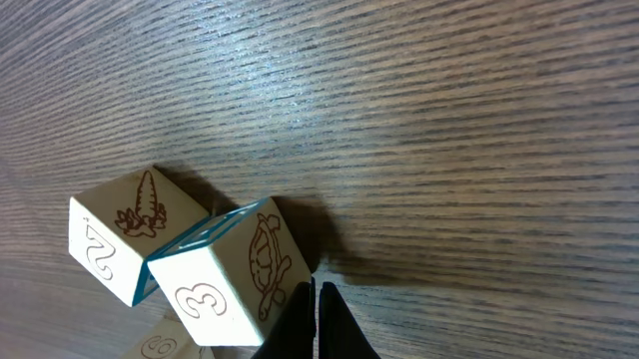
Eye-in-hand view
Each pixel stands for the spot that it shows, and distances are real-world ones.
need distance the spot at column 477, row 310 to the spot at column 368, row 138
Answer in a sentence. From the spot at column 477, row 310 to the spot at column 368, row 138 it is 0.055 metres.
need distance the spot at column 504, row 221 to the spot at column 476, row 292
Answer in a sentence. From the spot at column 504, row 221 to the spot at column 476, row 292 it is 0.022 metres.
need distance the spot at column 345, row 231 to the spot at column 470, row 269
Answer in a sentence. From the spot at column 345, row 231 to the spot at column 470, row 269 it is 0.034 metres.
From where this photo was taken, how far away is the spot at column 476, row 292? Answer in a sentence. Looking through the camera, the spot at column 476, row 292 is about 0.084 metres away.
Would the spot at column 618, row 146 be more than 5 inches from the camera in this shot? nope
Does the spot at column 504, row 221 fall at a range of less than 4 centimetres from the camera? nope
